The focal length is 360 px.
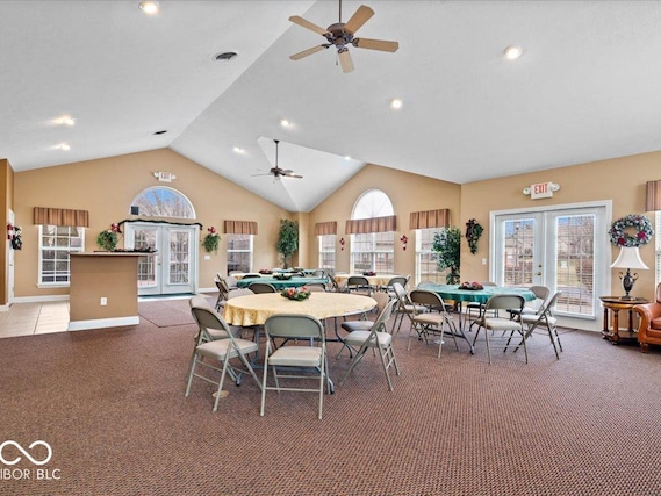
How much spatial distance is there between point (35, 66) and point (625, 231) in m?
7.41

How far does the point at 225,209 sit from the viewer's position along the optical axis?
11.1 metres

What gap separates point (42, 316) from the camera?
6.65 m

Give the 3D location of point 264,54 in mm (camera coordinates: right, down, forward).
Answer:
(-842, -2486, 4701)

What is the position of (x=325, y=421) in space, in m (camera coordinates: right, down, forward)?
(-0.03, 1.22, 2.57)

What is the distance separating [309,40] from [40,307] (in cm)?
767

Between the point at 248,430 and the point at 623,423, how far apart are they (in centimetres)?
260

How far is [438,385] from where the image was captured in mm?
3265

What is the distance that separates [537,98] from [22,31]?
522 cm

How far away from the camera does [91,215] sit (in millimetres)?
9167

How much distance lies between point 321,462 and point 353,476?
219 mm

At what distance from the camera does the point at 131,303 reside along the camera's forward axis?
597 centimetres

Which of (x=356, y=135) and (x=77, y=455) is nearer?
(x=77, y=455)

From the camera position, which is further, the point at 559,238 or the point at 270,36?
the point at 559,238

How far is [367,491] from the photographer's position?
1818mm

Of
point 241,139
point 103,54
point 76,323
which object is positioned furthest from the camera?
point 241,139

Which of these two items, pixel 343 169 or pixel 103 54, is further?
pixel 343 169

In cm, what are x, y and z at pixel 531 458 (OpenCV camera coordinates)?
(117, 122, 208)

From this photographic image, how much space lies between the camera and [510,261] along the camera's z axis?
6528 millimetres

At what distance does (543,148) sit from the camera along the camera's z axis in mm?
5367

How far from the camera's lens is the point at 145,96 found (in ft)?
17.5

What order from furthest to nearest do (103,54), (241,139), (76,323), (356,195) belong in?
(356,195)
(241,139)
(76,323)
(103,54)

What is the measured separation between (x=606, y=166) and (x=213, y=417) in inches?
240
